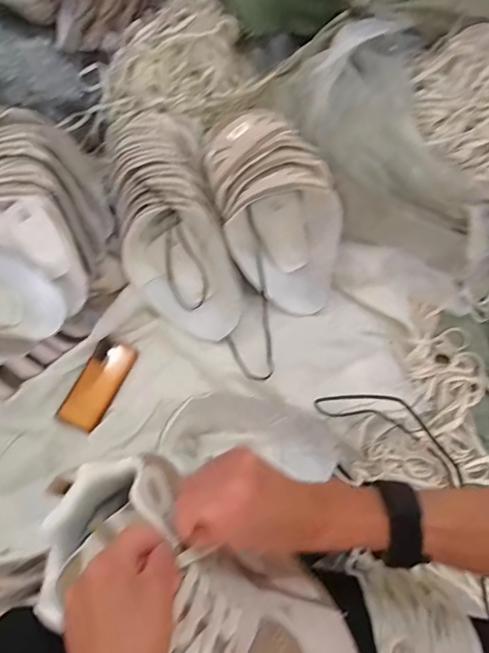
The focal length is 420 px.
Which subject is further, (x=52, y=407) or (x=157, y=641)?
(x=52, y=407)

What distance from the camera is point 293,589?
317mm

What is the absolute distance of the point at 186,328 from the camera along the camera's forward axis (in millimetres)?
782

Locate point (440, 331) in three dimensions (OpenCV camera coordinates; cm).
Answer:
(36.7, 0.9, 79.0)

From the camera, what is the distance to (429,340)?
74.4 centimetres

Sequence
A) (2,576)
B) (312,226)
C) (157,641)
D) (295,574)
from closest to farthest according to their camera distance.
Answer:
(157,641), (295,574), (2,576), (312,226)

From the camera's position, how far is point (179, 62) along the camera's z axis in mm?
871

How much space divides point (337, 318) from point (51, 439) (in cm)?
55.3

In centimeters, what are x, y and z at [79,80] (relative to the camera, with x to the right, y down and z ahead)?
(-35.9, -53.5, 91.8)

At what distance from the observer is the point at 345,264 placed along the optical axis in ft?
2.518

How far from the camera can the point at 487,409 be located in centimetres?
71.6

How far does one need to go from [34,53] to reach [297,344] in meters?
0.824

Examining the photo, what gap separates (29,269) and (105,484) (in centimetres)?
50.5

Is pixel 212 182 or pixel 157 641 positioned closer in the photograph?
pixel 157 641

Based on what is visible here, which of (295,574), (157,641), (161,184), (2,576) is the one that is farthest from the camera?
(161,184)

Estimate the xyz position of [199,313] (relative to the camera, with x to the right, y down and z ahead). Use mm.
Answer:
(-83, -24, 782)

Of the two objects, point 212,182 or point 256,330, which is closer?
point 212,182

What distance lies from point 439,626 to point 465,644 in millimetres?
18

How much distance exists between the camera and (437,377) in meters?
0.721

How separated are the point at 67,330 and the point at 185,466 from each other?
1.050 feet

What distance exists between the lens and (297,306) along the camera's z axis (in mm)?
807

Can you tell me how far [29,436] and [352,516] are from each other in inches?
24.26

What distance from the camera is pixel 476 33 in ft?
2.543
